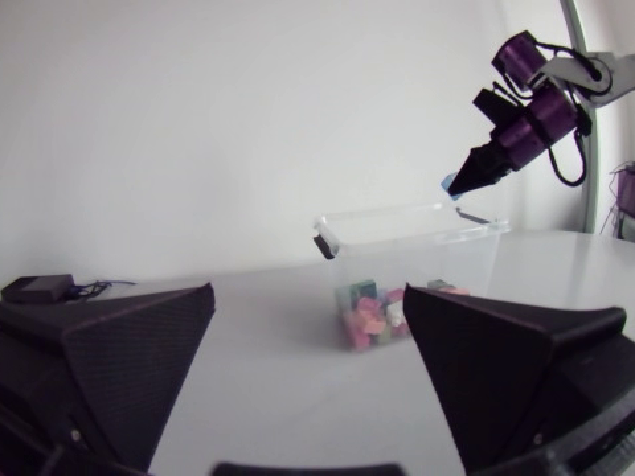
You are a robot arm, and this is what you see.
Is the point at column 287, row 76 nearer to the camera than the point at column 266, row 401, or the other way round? the point at column 266, row 401
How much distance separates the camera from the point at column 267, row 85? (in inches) ~25.8 inches
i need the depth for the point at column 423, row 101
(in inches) ~29.6 inches
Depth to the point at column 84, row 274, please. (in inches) ~26.1 inches
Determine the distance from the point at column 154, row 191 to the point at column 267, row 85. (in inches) ~15.2 inches
